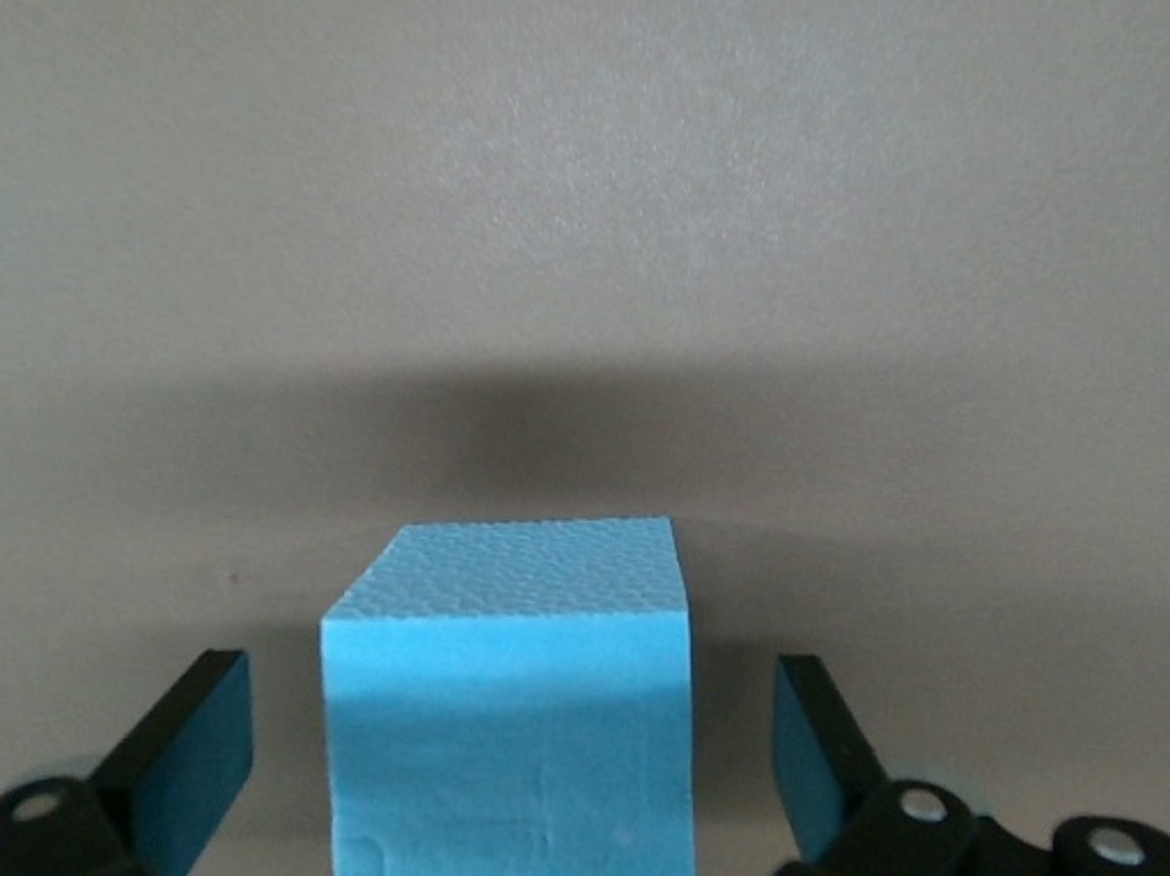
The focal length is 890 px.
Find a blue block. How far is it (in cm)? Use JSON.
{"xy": [510, 659], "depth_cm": 12.7}
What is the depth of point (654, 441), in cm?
18.3
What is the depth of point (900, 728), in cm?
18.5
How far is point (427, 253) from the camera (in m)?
0.18
